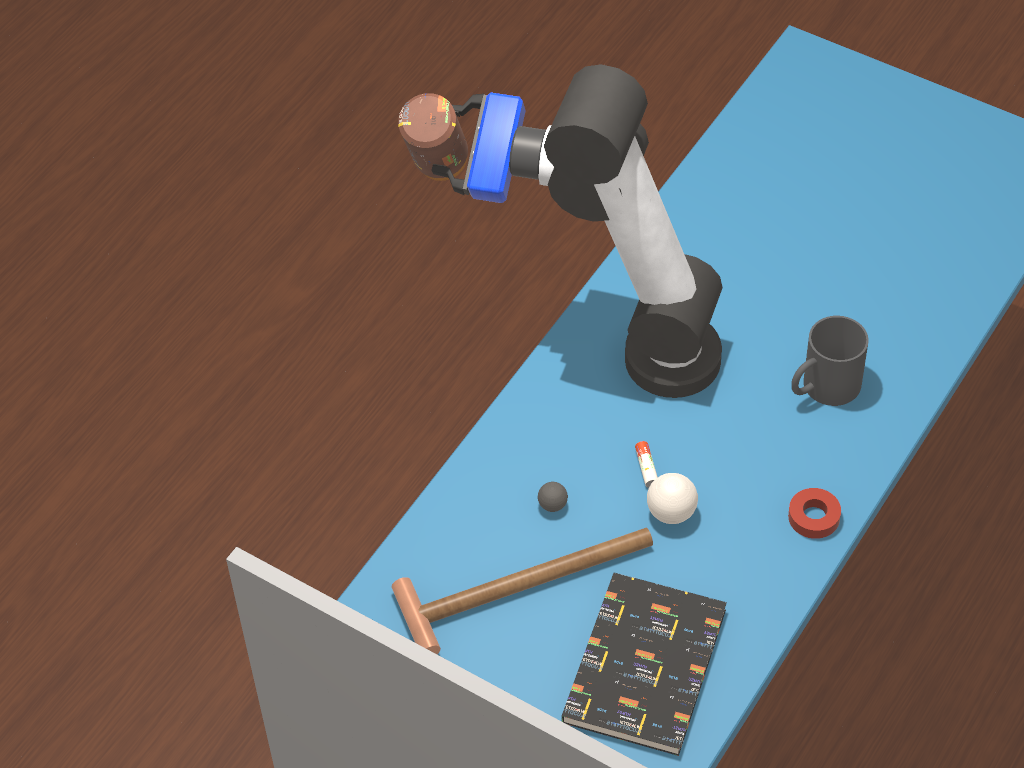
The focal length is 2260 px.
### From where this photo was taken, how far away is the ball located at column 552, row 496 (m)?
2.96

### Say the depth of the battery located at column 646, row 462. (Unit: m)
3.01

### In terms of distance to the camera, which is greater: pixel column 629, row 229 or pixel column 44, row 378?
pixel column 44, row 378

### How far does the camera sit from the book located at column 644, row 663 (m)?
2.82

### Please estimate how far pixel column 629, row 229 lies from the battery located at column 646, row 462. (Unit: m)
0.33

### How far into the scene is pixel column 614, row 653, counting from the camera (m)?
2.83

